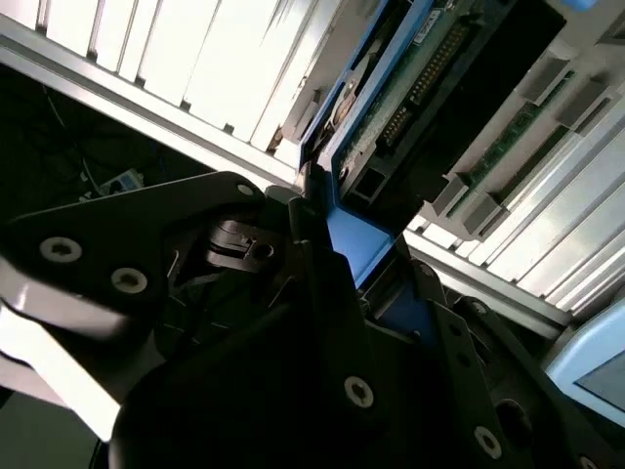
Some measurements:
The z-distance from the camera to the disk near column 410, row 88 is 0.12 m.
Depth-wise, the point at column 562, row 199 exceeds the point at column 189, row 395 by 0.29 m.
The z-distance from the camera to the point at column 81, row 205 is 0.08 m.
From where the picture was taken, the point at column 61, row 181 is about 1.25 m away.
